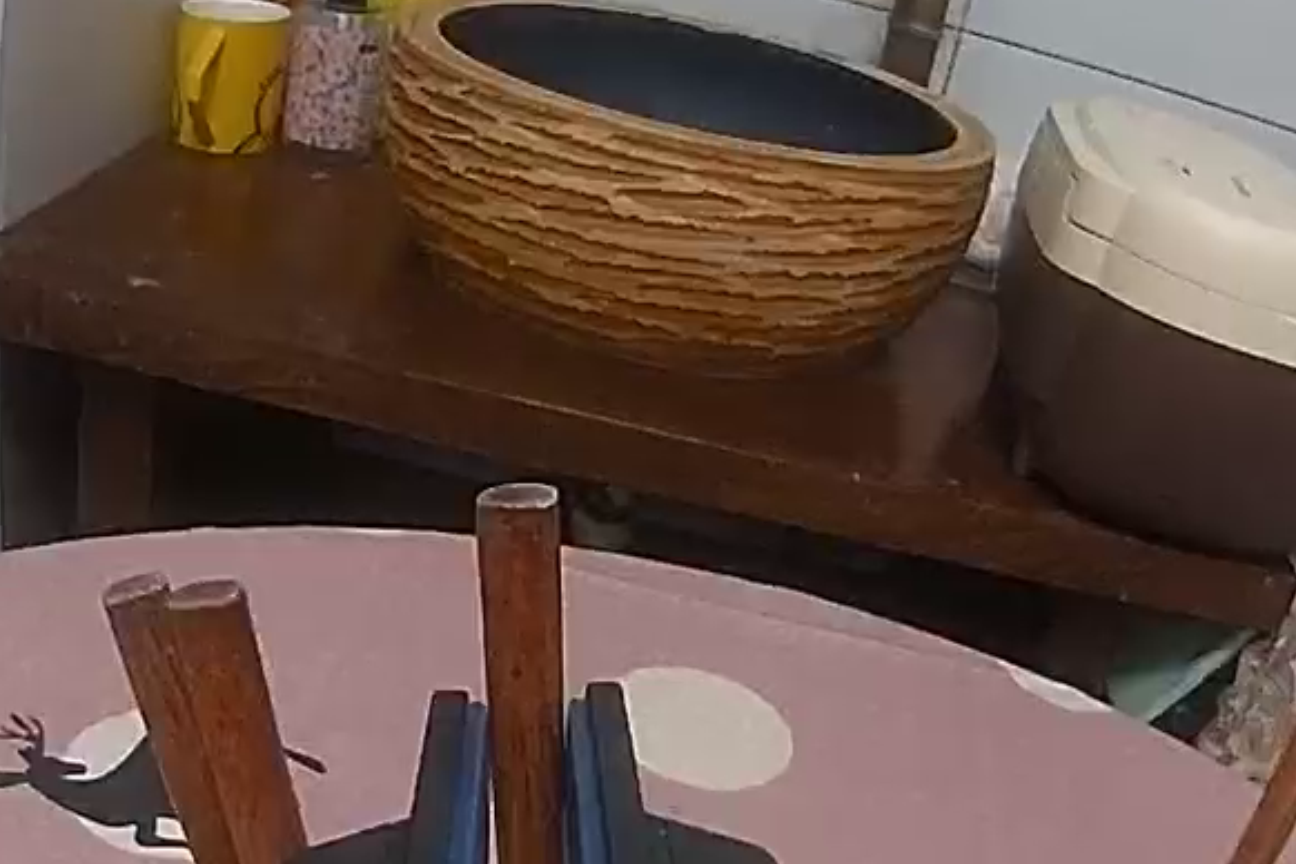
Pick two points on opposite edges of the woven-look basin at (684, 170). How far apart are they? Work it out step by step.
Physical size ≈ 35.1 cm
Opposite edges: (375, 127), (958, 261)
Size in the image = √((958 − 375)² + (261 − 127)²) = 598 px
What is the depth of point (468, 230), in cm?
76.3
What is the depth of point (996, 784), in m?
0.483
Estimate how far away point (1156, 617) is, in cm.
74.8
